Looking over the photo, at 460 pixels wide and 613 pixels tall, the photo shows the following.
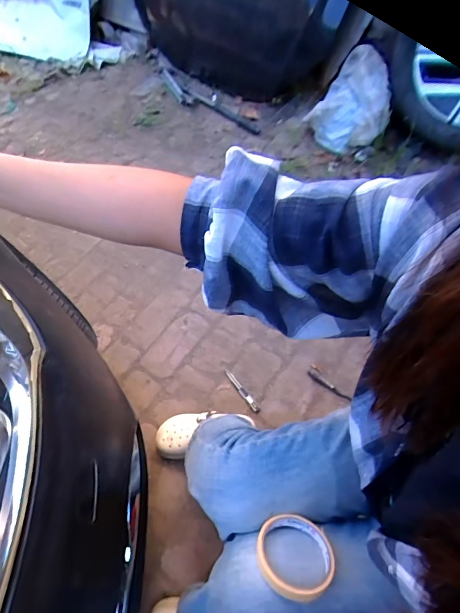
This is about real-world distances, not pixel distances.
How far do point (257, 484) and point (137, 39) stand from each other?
2.613 m

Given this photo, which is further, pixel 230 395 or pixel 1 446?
pixel 230 395

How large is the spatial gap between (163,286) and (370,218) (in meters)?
0.959

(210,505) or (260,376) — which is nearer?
(210,505)

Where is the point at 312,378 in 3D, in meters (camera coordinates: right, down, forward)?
(0.232, 0.202, 0.990)

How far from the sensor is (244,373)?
996mm

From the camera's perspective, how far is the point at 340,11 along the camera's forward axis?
1191mm

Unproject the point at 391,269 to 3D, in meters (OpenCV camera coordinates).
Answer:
(0.126, -0.029, 0.276)

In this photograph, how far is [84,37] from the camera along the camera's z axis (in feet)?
6.674

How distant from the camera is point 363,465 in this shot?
0.375 metres

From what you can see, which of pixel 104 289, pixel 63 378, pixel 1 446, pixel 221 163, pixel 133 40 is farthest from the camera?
pixel 133 40

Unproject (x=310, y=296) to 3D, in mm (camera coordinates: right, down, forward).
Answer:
(80, -10, 352)

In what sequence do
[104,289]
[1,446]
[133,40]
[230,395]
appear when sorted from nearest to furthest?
[1,446]
[230,395]
[104,289]
[133,40]

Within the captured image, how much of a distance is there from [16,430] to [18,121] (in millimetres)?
2009

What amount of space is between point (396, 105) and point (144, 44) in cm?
165.1

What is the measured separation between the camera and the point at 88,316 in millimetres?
1193

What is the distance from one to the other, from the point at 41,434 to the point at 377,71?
5.191ft

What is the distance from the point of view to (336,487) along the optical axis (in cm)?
46.3

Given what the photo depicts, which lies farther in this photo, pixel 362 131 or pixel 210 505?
pixel 362 131

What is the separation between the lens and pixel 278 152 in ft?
5.039

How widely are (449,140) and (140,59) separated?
174.4cm

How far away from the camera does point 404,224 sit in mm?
253

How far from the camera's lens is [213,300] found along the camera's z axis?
1.174ft
